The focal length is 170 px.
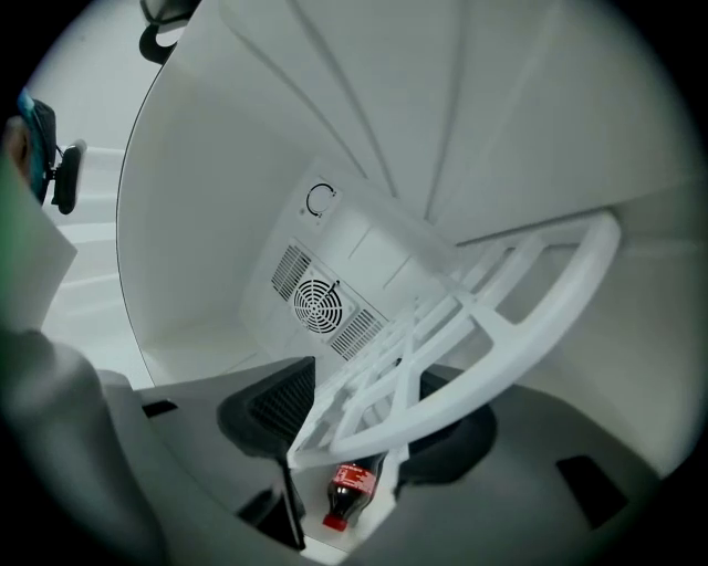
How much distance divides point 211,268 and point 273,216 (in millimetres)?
119

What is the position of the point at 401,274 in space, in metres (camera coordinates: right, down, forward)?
(0.055, -0.006, 0.192)

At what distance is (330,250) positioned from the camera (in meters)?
0.220

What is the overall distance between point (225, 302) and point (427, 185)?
0.342m

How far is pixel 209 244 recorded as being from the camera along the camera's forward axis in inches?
6.75

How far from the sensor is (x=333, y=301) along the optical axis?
0.227 meters

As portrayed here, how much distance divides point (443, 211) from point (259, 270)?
11.34 inches

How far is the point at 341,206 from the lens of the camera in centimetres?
20.3

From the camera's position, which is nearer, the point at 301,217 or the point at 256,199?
the point at 256,199

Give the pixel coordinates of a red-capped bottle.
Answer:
[351,493]

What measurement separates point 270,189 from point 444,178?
0.214m

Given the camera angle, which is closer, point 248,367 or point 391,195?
point 391,195

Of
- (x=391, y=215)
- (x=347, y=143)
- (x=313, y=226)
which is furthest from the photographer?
(x=313, y=226)

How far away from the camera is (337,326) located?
0.768 feet

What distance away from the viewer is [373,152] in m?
0.090

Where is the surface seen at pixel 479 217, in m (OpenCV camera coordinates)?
(0.063, -0.032, 0.070)

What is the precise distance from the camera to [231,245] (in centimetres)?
20.3

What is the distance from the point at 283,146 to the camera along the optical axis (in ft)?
0.521
